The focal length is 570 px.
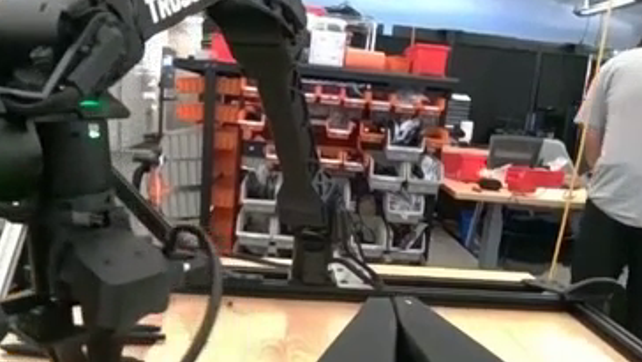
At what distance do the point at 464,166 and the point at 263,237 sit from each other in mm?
965

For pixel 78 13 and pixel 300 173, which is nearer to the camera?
pixel 78 13

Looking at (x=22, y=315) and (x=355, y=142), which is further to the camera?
(x=355, y=142)

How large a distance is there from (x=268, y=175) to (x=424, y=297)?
1530mm

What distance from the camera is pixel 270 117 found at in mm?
643

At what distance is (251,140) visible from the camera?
2299 mm

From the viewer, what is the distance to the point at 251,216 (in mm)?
2229

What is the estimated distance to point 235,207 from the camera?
230.8 centimetres

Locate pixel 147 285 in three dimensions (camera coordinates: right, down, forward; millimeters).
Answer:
(-103, 62, 338)

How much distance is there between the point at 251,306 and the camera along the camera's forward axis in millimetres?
700

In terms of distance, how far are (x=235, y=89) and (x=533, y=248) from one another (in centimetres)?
159.8

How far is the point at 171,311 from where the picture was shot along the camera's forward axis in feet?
2.191

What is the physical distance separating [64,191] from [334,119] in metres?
1.889

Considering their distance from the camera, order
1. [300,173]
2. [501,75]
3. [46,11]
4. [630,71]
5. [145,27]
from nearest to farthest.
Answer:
[46,11] → [145,27] → [300,173] → [630,71] → [501,75]

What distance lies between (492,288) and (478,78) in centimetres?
331.9

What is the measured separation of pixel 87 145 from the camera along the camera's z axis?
0.356 m

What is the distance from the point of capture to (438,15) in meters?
4.712

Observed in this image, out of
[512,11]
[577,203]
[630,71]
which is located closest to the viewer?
[630,71]

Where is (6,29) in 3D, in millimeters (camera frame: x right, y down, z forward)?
(-186, -89, 347)

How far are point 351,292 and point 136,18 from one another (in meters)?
0.463

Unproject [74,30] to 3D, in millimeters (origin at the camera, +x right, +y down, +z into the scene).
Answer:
(-145, -88, 345)

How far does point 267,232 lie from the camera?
2.206 metres

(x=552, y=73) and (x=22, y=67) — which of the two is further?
(x=552, y=73)
